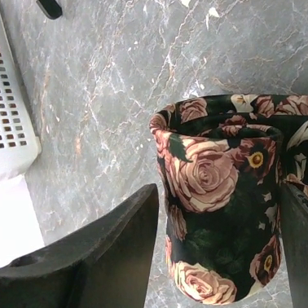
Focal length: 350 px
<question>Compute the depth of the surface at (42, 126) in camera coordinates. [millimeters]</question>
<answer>The surface at (42, 126) sits about 493 millimeters away.</answer>
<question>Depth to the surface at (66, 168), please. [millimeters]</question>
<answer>444 millimeters from the camera.</answer>
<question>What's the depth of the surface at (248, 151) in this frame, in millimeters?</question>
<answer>It's roughly 119 millimeters from the lens.</answer>
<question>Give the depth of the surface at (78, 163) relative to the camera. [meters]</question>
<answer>Its depth is about 0.407 meters.</answer>
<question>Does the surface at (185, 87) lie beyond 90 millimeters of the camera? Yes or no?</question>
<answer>yes</answer>
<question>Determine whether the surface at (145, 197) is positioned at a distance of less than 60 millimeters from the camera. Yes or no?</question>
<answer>no</answer>
